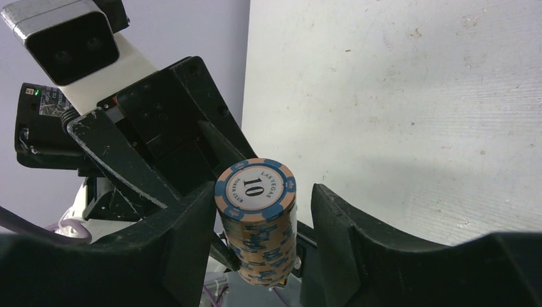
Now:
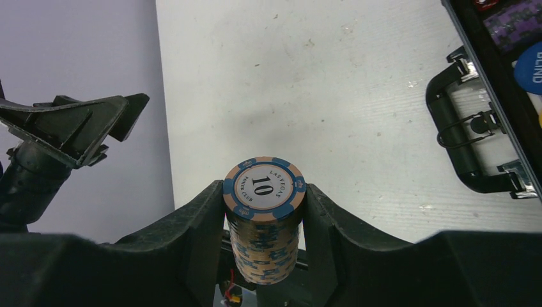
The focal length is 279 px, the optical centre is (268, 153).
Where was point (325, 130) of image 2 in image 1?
[414, 135]
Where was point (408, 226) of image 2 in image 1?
hidden
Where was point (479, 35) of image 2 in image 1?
out of view
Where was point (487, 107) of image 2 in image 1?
out of view
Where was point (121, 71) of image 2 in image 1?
[209, 40]
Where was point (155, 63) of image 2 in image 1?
[242, 35]
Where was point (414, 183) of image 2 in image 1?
[518, 219]
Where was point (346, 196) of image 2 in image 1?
[423, 212]
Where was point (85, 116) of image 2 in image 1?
moved
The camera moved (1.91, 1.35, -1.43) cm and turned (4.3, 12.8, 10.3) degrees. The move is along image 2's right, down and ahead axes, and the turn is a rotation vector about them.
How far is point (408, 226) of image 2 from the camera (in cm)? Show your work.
Match in image 1: hidden, so can't triangulate
Depth ≈ 36.5 cm
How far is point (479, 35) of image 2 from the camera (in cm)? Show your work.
Match in image 1: out of view, so can't triangulate
Depth ≈ 26.7 cm
